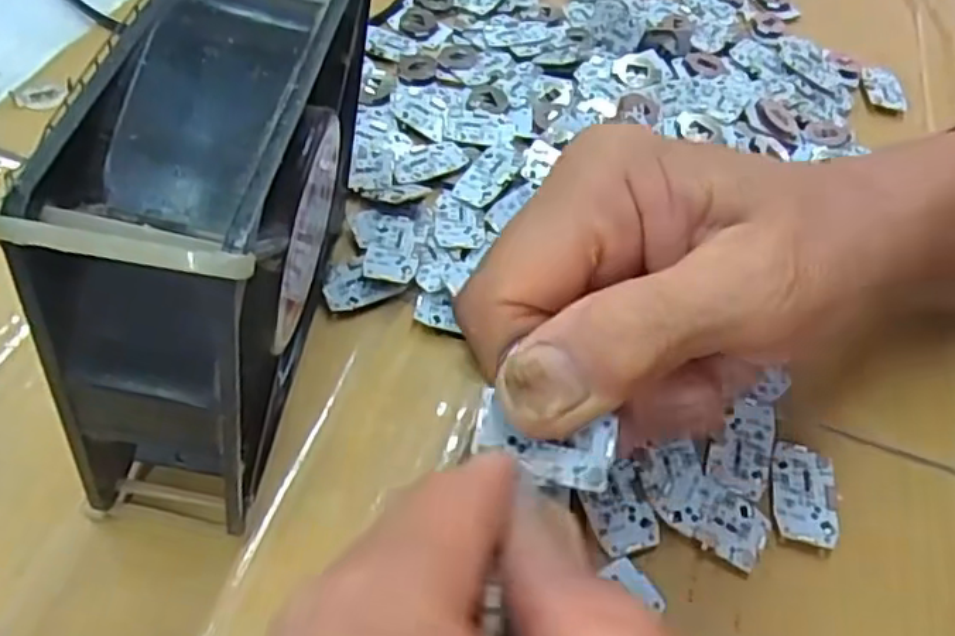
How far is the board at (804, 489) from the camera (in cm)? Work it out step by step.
Edges: (801, 445), (805, 546)
Physical size ≈ 3.0 cm
Size in pixels = √((805 − 801)² + (546 − 445)²) = 101 px
Focal length ≈ 810 px
Distance from the camera = focal length × physical size / size in pixels = 810 × 3.0 / 101 = 24.1 cm
